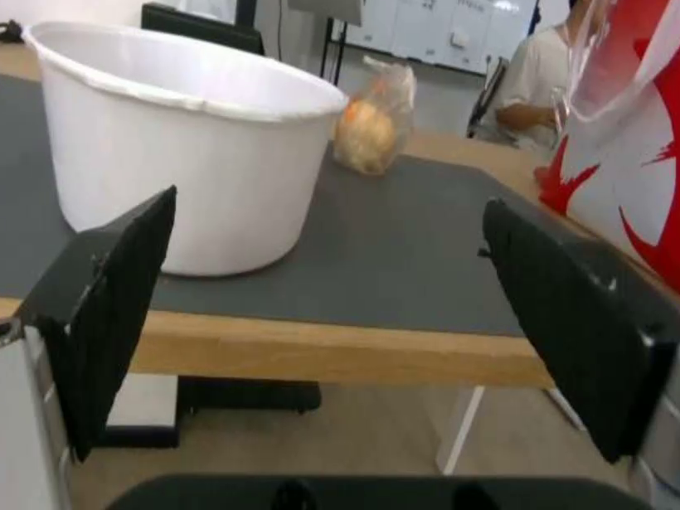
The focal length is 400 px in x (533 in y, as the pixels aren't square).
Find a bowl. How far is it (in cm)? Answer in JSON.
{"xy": [182, 153], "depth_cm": 23.3}
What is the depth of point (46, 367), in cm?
7.4
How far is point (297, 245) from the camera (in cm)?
34.8
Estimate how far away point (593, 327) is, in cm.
8.7
